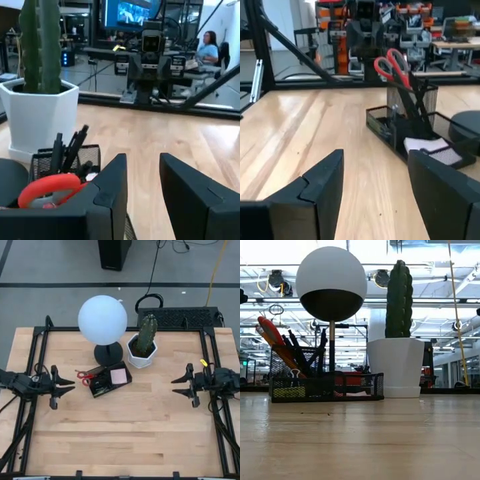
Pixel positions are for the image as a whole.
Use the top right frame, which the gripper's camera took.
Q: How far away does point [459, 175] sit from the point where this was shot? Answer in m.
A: 0.075
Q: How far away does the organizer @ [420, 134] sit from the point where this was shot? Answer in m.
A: 0.410
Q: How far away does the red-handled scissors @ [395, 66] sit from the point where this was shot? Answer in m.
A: 0.448
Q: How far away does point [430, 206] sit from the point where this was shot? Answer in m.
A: 0.081
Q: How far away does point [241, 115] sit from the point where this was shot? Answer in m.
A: 0.563
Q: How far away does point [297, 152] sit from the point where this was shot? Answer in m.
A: 0.398
